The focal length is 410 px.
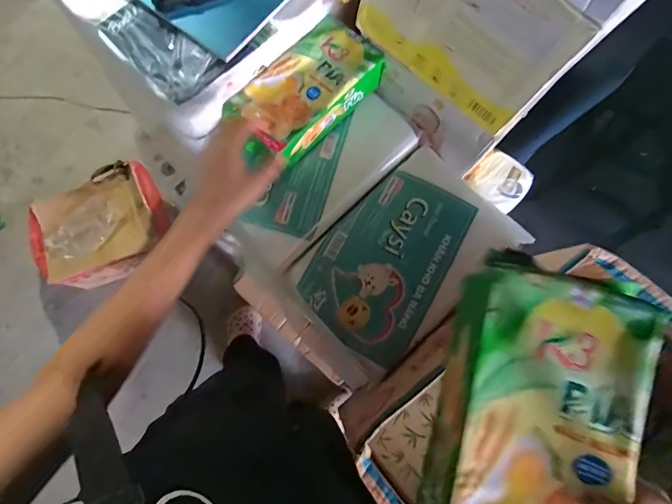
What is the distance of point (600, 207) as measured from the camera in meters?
1.39

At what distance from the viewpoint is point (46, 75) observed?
54.16 inches

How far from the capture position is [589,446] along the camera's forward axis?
0.27 m

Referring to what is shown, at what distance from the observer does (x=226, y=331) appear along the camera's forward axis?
4.185 feet

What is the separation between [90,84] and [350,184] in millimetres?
1315

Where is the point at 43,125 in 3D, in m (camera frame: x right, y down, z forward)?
(-1.034, -0.448, 1.359)

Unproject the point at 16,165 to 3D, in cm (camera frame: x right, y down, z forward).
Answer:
(-110.8, -30.1, 133.2)

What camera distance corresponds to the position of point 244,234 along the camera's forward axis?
0.59 m

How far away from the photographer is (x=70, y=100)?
1428mm

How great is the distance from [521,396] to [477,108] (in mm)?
374

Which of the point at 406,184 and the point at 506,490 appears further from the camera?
the point at 406,184

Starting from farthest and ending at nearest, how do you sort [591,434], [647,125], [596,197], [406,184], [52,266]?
[596,197] → [647,125] → [52,266] → [406,184] → [591,434]

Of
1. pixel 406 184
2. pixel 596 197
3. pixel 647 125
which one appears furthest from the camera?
pixel 596 197

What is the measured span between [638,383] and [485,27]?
35.3 cm

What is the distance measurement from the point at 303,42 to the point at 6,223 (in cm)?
136.2

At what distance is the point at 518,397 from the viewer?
0.27m

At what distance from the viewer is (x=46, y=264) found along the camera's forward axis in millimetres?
1106

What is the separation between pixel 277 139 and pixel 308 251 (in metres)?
0.18

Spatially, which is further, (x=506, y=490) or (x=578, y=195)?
(x=578, y=195)

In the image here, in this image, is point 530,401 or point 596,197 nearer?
point 530,401

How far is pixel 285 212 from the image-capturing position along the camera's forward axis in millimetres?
597

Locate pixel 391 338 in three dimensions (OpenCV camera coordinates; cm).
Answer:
(7.8, 12.3, 60.7)

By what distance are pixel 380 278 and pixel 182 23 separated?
440 millimetres
